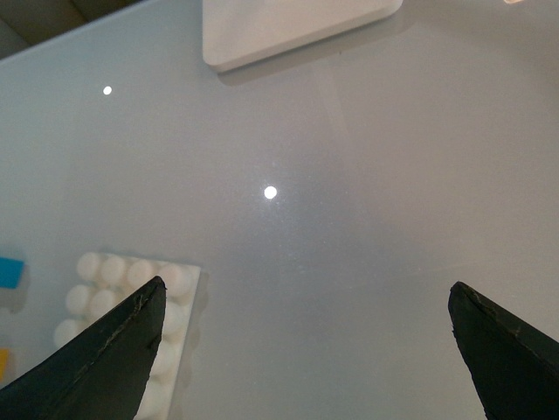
Prompt: Checking: how far is the point at (466,318) from the point at (231,316) (cm)? A rough figure will do.
Response: About 22 cm apart.

Prompt: Compute the depth of the point at (231,316) in camera coordinates. Use cm. A rough figure will do.
Response: Close to 28 cm.

Prompt: Compute the depth of the point at (349,273) in camera coordinates. Use cm. A rough figure will do.
Response: I'd estimate 27 cm.

Prompt: how about the point at (235,361), is it farther than 20 cm from the camera
Return a boolean.
Response: True

